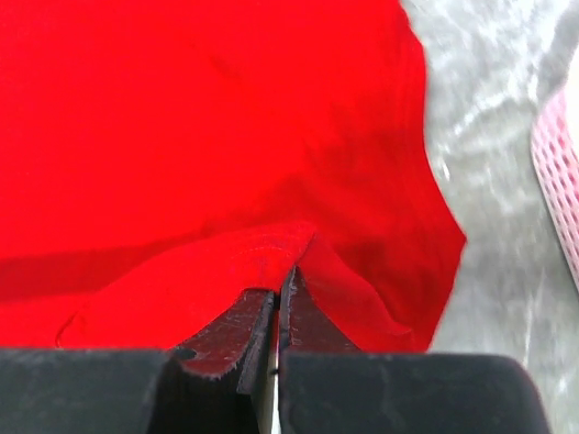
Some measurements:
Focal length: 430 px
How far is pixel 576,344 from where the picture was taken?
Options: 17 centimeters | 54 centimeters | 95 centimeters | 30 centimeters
30 centimeters
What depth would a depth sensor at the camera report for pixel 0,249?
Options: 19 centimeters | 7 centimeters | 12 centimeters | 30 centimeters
30 centimeters
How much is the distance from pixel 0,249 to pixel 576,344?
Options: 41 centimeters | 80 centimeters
41 centimeters
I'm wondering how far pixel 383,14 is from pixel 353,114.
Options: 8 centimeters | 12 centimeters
8 centimeters
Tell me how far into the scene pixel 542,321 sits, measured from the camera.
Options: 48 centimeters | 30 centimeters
30 centimeters
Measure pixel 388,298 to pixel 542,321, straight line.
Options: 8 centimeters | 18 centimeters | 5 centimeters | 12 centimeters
12 centimeters
